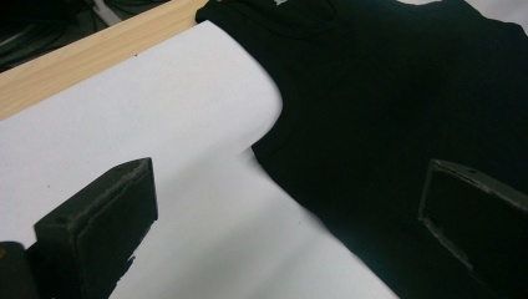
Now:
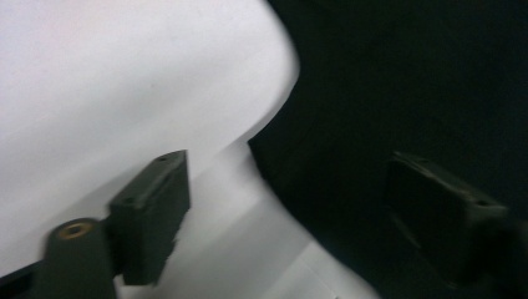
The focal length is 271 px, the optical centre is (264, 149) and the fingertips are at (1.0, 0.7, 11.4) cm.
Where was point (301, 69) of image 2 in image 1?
[284, 103]
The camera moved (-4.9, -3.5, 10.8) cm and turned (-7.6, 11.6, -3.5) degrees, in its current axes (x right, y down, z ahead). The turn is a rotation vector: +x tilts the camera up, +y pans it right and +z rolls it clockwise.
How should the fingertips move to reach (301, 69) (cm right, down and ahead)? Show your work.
Match in image 1: (284, 103)
Lens distortion: small
Without the rotation = (284, 103) rotated by (7.6, -11.6, 3.5) degrees = (233, 64)
Parallax in x = 233 - 301 = -68 px
Pixels from centre = 233 - 264 = -31 px
Depth = (focal length * move right - pixels from centre * move ahead) / parallax = (271 * (-4.9) - (-31) * 10.8) / (-68) = (-1327.9 - (-334.8)) / (-68) = -993.1 / (-68) = 14.6 cm
Right of the camera = (x - centre x) * depth / focal length = (301 - 264) * 14.6 / 271 = 2.0 cm
Down from the camera = (y - centre y) * depth / focal length = (69 - 149) * 14.6 / 271 = -4.3 cm
Offset = (right, down, depth) - fingertips = (2.0, -4.3, 14.6) - (1.0, 0.7, 11.4) = (1.0, -5.0, 3.2) cm
Between the fingers? no
